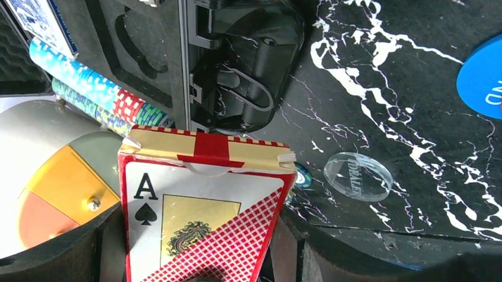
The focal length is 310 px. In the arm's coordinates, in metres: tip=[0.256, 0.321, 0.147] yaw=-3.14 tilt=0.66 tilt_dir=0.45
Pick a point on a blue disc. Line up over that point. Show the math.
Blue disc: at (486, 74)
Going straight down, the gripper lands at: (200, 207)
Offset right in the image ≈ 0.082 m
Offset up in the image ≈ 0.031 m
Image right, in the arm's axes = (cos(yaw), sin(yaw)) = (cos(-3.14), sin(-3.14)) = (-1.000, -0.002)
Image up, in the arm's axes = (-sin(yaw), cos(yaw)) = (0.002, -1.000)
Move = offset right × image right + offset up × image up = 0.082 × (-1.000, -0.002) + 0.031 × (0.002, -1.000) = (-0.082, -0.031) m
Goal = tip + move = (0.256, 0.321) + (-0.082, -0.031) = (0.174, 0.290) m
Length of the move = √((-0.082)² + (-0.031)²) = 0.088 m
Lined up already (within 0.02 m)? 0.088 ≥ 0.02, so no
